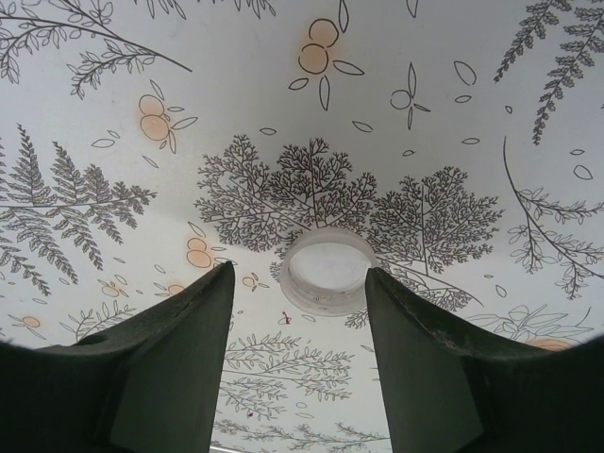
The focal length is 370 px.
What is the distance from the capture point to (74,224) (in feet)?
0.522

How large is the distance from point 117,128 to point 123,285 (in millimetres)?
79

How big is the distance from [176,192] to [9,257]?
9.4 centimetres

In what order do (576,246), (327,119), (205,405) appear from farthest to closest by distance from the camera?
(576,246)
(327,119)
(205,405)

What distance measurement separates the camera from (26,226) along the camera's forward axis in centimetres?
16.1

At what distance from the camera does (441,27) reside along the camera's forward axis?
4.36 inches

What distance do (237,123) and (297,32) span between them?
3.6cm

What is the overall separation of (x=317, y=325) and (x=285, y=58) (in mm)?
122

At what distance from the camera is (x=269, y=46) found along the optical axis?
11.7 centimetres

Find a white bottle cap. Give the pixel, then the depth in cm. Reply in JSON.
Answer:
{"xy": [327, 271], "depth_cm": 16.5}

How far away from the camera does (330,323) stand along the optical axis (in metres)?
0.182

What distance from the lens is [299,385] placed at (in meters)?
0.211

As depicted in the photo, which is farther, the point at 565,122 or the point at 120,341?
the point at 565,122

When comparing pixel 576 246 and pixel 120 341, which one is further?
pixel 576 246

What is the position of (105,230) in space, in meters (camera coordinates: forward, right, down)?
(0.160, -0.086, 0.002)

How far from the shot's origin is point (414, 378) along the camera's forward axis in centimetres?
8.4

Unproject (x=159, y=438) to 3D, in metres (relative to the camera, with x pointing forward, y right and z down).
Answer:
(0.076, -0.030, 0.044)

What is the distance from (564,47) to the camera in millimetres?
112
